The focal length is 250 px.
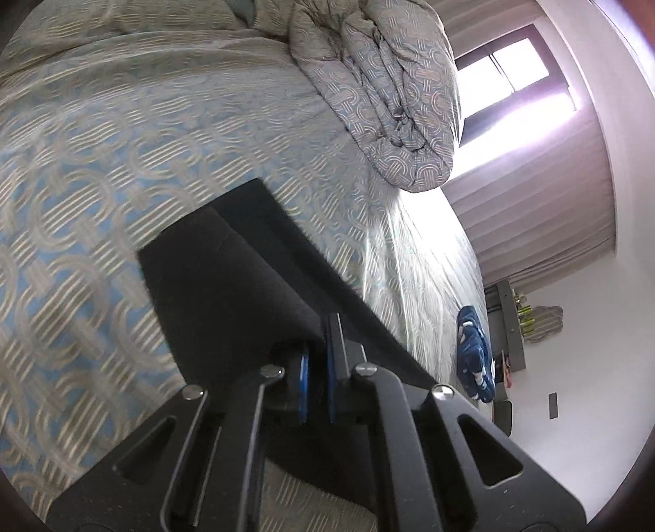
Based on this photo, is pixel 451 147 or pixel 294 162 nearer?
pixel 294 162

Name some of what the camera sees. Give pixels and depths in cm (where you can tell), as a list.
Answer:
- patterned bedspread (102, 164)
- rolled duvet (381, 94): 52.7 cm

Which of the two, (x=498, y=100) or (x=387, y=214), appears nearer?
(x=387, y=214)

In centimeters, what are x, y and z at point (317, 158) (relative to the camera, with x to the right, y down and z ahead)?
(0.0, -17.6, 41.8)

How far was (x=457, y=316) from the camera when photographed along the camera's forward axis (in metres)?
0.652

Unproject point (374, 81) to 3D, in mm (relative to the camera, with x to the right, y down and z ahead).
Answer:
(145, -452, 514)

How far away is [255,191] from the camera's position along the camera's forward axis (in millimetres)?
277

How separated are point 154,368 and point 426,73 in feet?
2.324

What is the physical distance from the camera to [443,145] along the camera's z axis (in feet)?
1.696

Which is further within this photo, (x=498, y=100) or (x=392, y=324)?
(x=498, y=100)

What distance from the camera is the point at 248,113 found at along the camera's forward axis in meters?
0.330

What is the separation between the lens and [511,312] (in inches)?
74.50

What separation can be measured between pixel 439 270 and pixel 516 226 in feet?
6.220

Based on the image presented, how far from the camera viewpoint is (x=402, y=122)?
55.2 cm

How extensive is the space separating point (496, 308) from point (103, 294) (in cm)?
301.8

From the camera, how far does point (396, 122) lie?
556 mm

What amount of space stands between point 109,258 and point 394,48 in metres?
0.693

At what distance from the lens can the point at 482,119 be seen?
62.84 inches
